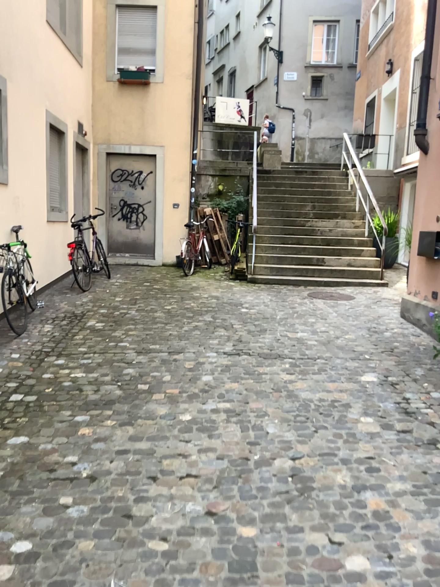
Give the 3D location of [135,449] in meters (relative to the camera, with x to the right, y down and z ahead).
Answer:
(-0.51, 0.98, 2.92)

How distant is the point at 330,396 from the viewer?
145 inches

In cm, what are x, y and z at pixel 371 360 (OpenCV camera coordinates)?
(142, 68, 450)

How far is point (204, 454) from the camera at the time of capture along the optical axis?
9.44 ft

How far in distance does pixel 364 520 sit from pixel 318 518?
0.71 ft

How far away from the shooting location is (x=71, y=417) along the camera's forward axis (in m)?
3.31

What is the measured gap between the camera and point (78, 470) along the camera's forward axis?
270 centimetres

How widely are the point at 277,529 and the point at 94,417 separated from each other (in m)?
1.57

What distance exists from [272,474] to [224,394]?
1.10m

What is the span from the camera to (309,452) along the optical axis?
9.53ft

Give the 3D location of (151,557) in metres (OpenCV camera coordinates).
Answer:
(-0.29, 1.16, 2.08)

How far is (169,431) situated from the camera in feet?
10.3

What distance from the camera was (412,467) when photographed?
2.75 meters

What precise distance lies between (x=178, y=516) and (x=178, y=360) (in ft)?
7.11

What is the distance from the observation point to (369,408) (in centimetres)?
349

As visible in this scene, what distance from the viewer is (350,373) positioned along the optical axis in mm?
4164
